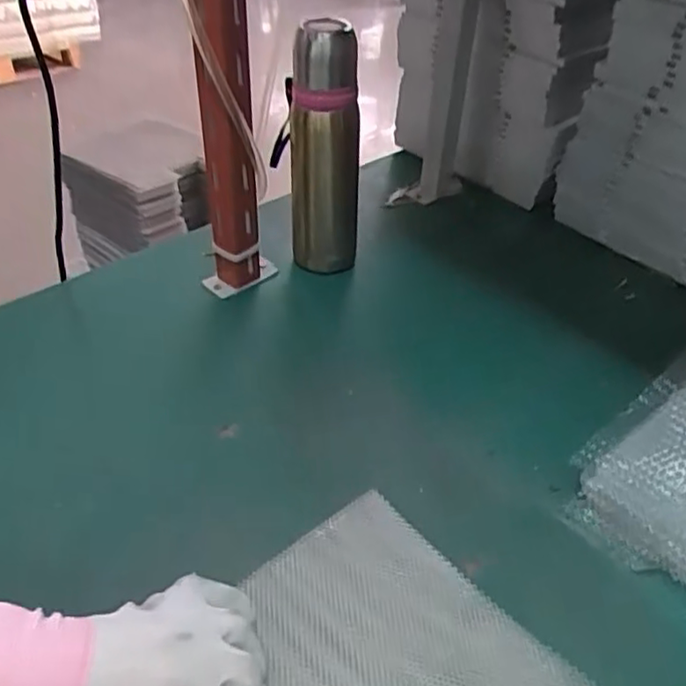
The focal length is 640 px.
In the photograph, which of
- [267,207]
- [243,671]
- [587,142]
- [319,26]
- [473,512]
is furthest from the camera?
[267,207]

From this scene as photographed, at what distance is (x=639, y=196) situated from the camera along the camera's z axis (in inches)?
28.08

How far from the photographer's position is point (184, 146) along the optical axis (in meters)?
1.126

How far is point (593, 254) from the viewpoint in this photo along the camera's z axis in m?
0.748

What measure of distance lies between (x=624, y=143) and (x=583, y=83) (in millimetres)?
82

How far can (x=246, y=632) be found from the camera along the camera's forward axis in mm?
368

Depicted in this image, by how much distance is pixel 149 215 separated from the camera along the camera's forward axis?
3.407 feet

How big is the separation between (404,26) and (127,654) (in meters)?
0.742

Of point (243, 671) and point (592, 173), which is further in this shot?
point (592, 173)

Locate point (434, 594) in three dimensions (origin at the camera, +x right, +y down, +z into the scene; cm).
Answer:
(6.2, 17.1, 43.4)

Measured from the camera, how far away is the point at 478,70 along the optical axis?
0.779 metres

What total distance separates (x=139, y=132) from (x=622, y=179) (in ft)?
2.927

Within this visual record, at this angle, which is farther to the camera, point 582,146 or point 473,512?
point 582,146

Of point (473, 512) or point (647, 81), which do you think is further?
point (647, 81)

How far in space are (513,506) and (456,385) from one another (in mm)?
144

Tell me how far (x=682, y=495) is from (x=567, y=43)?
0.466m

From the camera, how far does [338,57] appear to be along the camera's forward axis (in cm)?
56.5

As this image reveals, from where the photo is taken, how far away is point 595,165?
755mm

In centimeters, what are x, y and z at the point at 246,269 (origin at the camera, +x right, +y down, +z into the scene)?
(-10.2, -7.8, 68.3)

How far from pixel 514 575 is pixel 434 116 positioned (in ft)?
2.035

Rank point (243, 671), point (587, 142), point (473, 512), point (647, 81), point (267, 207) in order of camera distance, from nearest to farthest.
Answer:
1. point (243, 671)
2. point (473, 512)
3. point (647, 81)
4. point (587, 142)
5. point (267, 207)

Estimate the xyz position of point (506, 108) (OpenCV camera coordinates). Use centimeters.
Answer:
(19.0, -27.3, 74.7)

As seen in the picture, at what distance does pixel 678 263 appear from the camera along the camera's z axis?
724 millimetres
